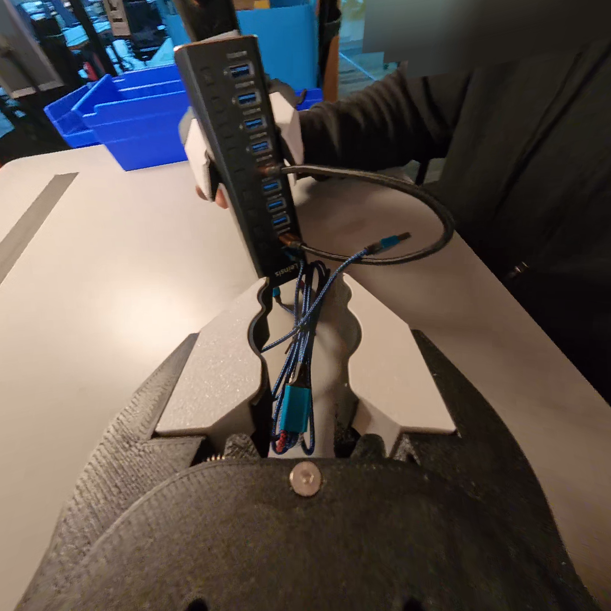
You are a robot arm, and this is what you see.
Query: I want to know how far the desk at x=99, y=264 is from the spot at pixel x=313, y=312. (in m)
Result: 0.317 m.
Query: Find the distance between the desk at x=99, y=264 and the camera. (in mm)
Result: 331 mm.
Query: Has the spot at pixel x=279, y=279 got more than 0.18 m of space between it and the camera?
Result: Yes.
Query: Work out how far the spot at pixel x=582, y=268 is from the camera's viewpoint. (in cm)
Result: 21.0 cm.
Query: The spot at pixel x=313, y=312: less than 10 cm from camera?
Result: No.
